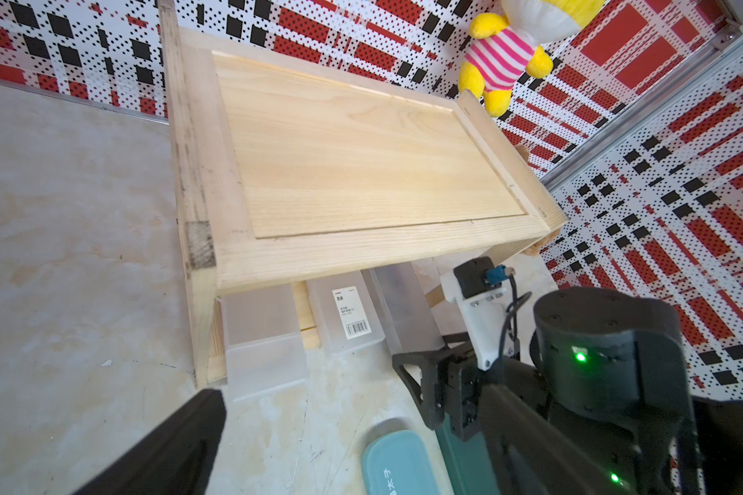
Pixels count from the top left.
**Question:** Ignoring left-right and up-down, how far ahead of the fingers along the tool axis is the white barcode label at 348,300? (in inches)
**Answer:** About 8.1 inches.

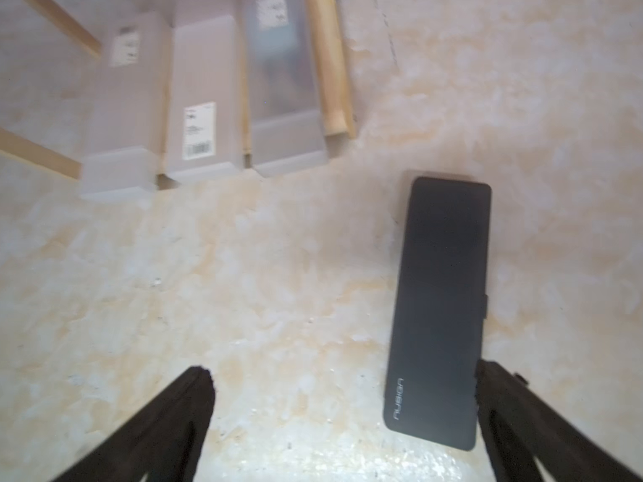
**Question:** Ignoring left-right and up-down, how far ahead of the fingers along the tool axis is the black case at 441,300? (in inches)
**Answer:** About 4.7 inches.

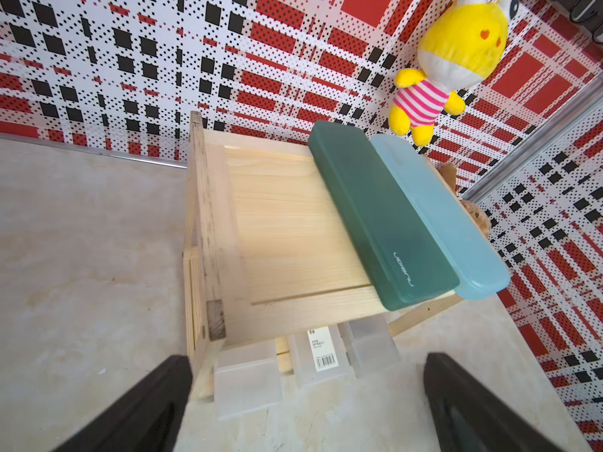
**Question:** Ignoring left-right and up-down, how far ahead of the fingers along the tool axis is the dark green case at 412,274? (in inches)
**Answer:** About 3.9 inches.

